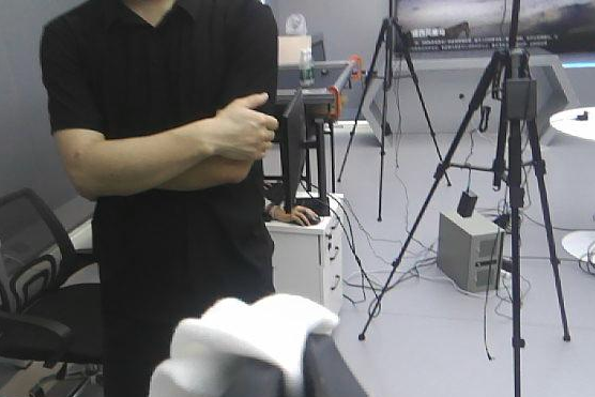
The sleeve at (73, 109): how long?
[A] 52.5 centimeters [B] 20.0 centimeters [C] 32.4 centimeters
B
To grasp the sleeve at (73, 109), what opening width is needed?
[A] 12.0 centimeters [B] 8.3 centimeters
B
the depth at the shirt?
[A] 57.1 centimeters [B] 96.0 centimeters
B
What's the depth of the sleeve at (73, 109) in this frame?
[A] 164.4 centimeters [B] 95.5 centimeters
B
